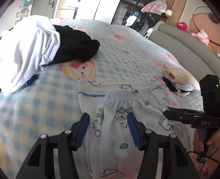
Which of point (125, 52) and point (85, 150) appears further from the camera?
point (125, 52)

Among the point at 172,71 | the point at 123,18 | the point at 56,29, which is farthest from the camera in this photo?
the point at 123,18

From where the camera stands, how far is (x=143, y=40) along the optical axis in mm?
845

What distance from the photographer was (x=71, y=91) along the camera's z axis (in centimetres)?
15.8

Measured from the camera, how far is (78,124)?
0.088 meters

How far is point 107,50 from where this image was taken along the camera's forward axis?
382 millimetres

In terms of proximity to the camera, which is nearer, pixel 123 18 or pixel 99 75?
pixel 99 75

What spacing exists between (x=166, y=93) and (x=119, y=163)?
242mm

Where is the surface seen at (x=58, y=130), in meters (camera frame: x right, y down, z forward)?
(-0.073, 0.058, 0.099)

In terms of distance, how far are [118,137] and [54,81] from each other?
0.163 m

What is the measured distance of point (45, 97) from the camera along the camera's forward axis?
12.2 centimetres

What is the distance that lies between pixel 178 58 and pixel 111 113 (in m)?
1.093

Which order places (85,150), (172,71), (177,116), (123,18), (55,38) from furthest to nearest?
(123,18)
(172,71)
(55,38)
(177,116)
(85,150)

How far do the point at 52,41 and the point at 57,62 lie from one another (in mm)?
61

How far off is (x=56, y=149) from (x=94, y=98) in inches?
4.23

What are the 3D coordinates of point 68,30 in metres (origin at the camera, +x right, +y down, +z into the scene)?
(-0.190, -0.275, 0.300)

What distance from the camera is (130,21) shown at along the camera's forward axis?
156.5 cm

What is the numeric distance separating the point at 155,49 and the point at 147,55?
0.252 m

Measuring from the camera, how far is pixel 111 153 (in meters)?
0.096

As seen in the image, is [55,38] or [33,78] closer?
[33,78]

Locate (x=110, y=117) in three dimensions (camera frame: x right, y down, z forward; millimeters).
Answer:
(1, 44, 131)

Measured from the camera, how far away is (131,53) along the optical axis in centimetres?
46.7

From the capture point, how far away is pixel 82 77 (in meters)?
0.203
